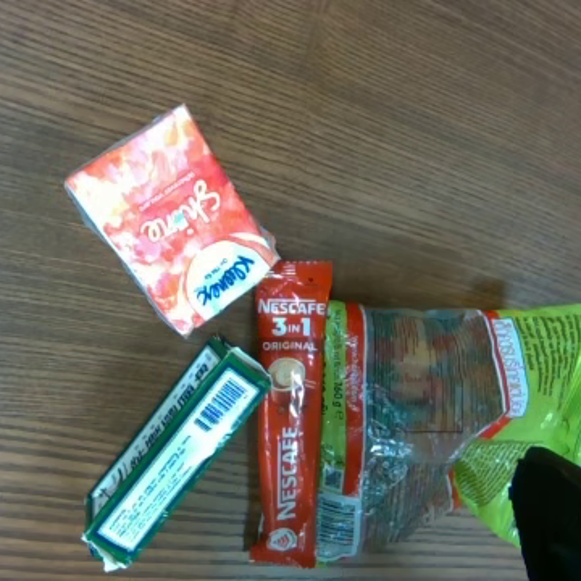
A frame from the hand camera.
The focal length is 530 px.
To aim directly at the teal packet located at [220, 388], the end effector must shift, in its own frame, down.
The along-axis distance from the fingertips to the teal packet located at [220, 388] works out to 0.10m.
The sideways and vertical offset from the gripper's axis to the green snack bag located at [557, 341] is 0.15m right and 0.06m down.
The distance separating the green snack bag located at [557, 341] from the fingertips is 0.22m.
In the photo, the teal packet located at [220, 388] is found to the left of the gripper.
